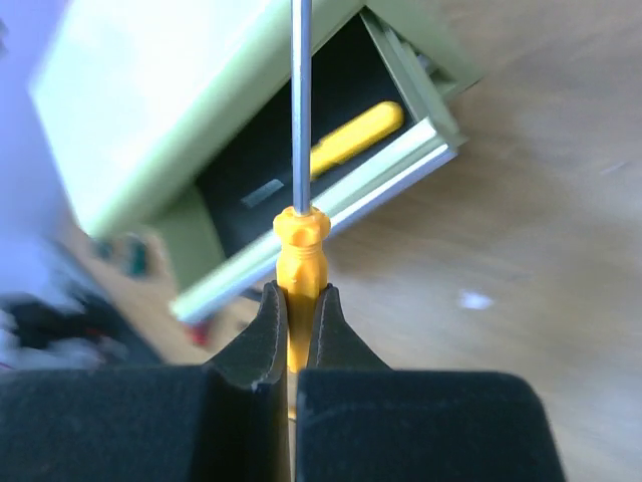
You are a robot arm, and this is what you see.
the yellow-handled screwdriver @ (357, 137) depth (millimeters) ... 251
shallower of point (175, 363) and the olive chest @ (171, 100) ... olive chest @ (171, 100)
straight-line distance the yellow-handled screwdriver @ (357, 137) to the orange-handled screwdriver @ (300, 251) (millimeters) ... 149
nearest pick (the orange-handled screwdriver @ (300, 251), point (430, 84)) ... orange-handled screwdriver @ (300, 251)
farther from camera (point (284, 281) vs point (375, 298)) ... point (375, 298)
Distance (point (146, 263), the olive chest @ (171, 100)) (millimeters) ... 441
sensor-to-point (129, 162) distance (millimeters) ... 259
